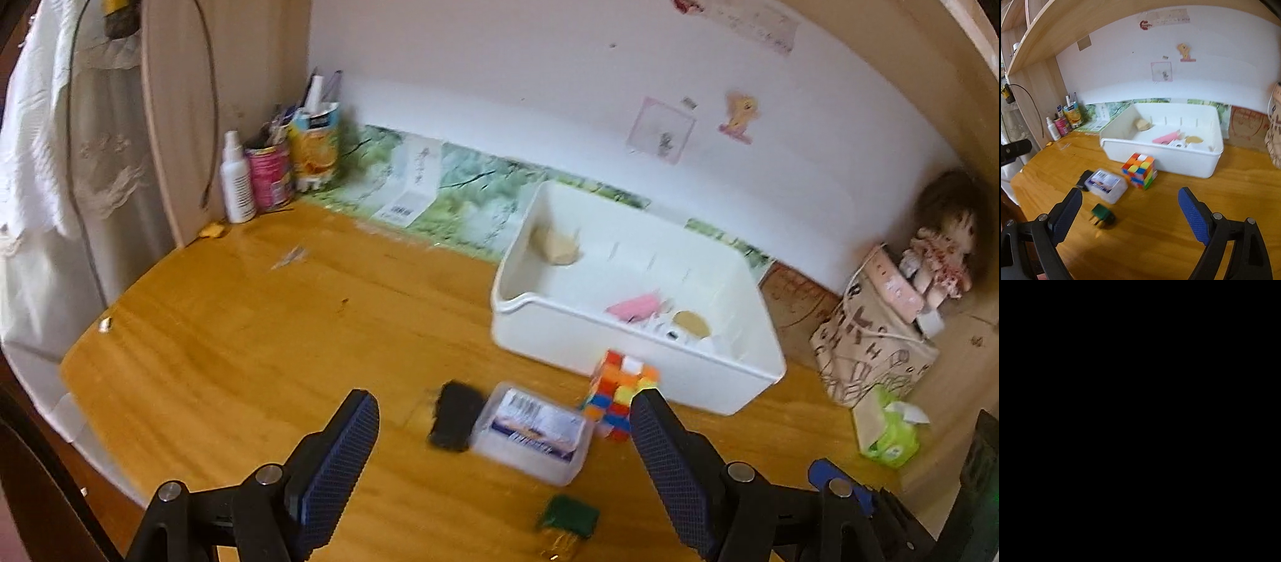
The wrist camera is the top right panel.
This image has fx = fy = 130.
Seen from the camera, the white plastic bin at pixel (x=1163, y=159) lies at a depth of 29.0 cm.
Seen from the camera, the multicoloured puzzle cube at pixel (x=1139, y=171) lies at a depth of 26.7 cm.
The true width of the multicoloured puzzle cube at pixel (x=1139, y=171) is 7.2 cm.
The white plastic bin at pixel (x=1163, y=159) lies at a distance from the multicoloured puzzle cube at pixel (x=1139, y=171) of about 6.3 cm.
